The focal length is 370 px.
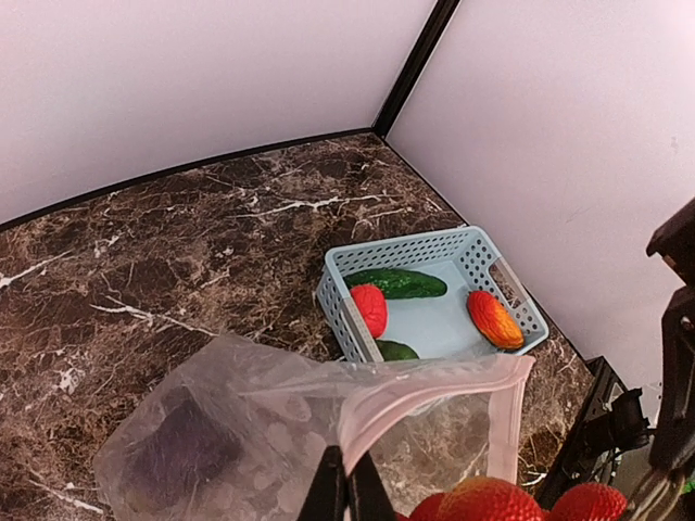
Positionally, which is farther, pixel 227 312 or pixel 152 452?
pixel 227 312

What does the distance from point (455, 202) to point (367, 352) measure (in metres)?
0.529

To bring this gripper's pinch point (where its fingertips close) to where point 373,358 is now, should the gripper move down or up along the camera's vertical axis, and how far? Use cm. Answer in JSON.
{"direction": "down", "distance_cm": 4.2}

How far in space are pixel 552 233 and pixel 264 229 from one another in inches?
21.26

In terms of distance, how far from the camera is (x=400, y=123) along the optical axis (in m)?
0.826

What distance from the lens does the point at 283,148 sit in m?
0.656

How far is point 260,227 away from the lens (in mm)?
526

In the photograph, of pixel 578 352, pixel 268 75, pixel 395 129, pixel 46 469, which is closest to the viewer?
pixel 46 469

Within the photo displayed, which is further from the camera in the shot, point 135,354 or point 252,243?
point 252,243

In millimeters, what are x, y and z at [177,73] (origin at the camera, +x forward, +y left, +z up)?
(433, 220, 259)

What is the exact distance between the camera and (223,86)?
0.502 m

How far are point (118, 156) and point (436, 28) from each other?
2.117 ft

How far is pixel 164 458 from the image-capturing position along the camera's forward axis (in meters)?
0.286

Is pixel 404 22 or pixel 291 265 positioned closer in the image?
pixel 291 265

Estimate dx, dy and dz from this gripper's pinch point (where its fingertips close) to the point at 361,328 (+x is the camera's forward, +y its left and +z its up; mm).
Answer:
(289, -21, -14)

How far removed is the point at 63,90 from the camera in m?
0.332

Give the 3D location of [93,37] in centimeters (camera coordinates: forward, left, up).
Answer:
(31.2, 28.4, 26.1)

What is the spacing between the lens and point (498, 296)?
54.9 cm

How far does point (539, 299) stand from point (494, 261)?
254mm

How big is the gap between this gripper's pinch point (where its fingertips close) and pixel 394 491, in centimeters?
33.4

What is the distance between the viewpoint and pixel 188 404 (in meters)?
0.323

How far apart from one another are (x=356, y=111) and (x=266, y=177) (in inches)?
11.77

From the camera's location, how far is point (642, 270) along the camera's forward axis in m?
0.526

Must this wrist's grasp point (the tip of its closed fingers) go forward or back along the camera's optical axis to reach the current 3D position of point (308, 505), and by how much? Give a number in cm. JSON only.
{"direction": "back", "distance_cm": 2.9}

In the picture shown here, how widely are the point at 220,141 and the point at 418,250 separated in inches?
14.59

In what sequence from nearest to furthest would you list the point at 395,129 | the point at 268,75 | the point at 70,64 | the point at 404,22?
the point at 70,64 < the point at 268,75 < the point at 404,22 < the point at 395,129

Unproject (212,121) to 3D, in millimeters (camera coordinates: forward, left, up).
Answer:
(541, 201, 225)
